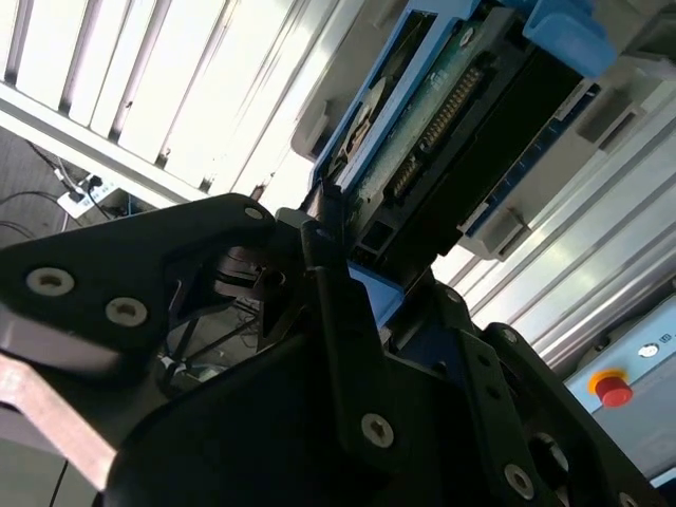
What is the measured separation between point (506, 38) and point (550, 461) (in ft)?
0.325

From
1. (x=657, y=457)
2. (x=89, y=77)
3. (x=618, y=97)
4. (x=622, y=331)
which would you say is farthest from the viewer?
(x=657, y=457)

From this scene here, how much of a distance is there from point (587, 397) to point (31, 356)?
0.488 meters

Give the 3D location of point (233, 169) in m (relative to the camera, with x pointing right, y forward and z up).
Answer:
(-0.085, 0.349, 0.068)

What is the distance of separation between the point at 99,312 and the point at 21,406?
1.8cm

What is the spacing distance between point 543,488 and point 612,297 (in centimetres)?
41.0

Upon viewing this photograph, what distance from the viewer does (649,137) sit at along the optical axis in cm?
32.4

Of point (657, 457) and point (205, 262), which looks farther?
point (657, 457)

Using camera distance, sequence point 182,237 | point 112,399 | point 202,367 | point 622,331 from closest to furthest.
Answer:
point 112,399 → point 182,237 → point 622,331 → point 202,367

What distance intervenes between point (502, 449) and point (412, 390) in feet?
0.063

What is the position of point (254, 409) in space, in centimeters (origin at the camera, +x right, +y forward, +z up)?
(-1.3, 6.6, -2.5)

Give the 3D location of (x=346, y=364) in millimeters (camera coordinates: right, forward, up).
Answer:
(2, 74, -20)

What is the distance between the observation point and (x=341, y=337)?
0.261 ft

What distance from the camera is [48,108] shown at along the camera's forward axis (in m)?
0.324

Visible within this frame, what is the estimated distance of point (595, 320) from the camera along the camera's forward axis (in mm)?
420

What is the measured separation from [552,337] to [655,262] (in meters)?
0.117

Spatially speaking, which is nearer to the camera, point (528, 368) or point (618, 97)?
point (528, 368)

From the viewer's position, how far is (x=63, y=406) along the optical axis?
60 mm

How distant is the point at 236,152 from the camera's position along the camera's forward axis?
341 millimetres

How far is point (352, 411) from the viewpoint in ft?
0.216

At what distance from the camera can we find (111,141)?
33.9 centimetres

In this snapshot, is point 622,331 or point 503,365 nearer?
point 503,365

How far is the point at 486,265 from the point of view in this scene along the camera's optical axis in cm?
39.1
